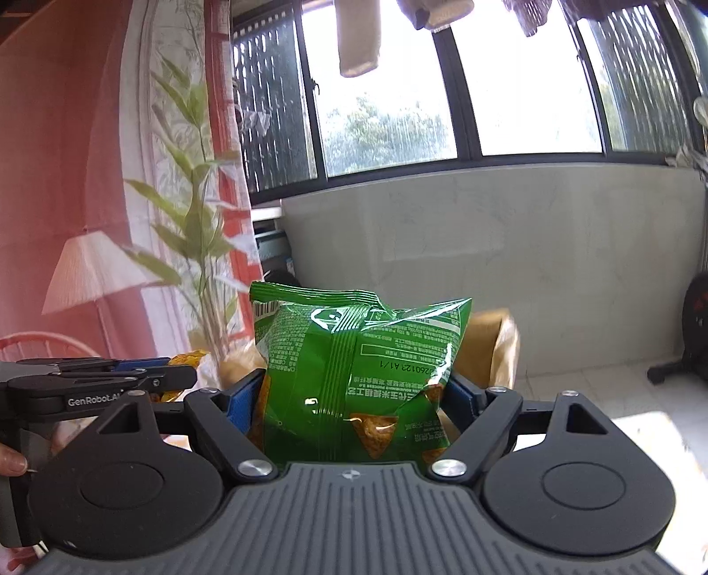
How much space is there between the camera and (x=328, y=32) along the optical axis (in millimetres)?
1345

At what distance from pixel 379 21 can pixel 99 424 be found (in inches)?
52.84

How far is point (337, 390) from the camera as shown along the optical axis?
0.347ft

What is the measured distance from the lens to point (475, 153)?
1.37 meters

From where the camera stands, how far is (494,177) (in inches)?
49.01

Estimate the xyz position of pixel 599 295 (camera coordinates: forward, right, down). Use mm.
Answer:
(1219, 1146, 11)

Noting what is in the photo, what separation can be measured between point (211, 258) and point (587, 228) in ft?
4.77

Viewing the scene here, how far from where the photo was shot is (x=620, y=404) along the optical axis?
38.92 inches

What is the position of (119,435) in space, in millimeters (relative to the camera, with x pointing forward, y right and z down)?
(58, -54, 33)

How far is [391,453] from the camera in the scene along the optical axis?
0.326 ft

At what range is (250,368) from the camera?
1.042 ft

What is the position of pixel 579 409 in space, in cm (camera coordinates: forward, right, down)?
(7.3, 6.4, 3.3)

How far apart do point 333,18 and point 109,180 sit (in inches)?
60.73

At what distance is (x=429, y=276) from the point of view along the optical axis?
4.743 ft

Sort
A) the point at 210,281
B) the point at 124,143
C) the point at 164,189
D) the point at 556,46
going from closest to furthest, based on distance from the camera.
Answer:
the point at 124,143, the point at 164,189, the point at 210,281, the point at 556,46

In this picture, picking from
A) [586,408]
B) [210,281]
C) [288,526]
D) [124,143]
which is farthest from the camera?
[210,281]

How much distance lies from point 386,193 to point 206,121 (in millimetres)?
874

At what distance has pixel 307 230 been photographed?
5.122ft

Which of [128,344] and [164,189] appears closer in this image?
[128,344]

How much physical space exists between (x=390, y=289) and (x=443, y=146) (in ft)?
2.39

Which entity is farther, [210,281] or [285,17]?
[285,17]

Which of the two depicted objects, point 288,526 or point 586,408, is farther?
point 586,408

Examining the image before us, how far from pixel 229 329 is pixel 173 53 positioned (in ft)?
2.43
